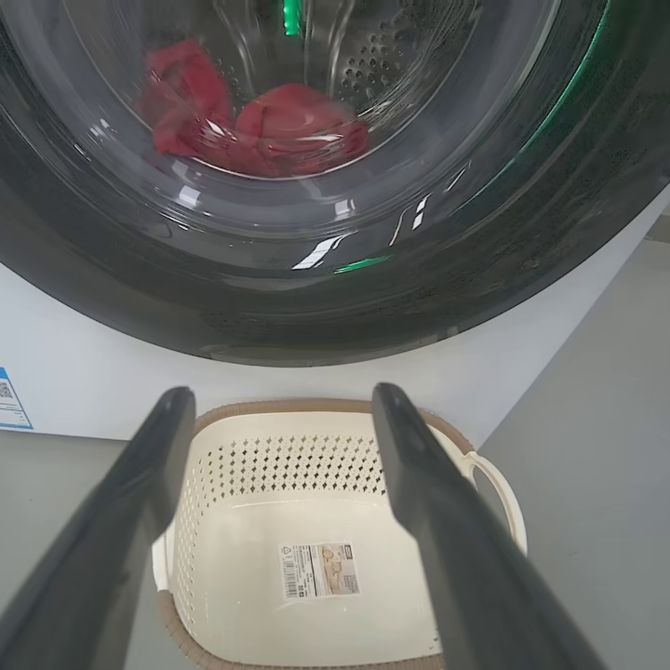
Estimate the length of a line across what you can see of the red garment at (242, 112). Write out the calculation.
Actual span: about 18.2 cm
Endpoints: (145, 88), (367, 144)
Apparent span = sqrt((367 - 145)^2 + (144 - 88)^2) = 229 px
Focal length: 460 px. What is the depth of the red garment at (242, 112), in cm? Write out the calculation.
Distance = focal length * actual span / apparent span = 460 * 18.2 / 229 = 36.6 cm
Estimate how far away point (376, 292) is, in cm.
32.5
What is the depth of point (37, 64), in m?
0.280
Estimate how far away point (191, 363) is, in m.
0.441
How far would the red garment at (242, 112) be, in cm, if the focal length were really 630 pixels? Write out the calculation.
Distance = focal length * actual span / apparent span = 630 * 18.2 / 229 = 50.1 cm
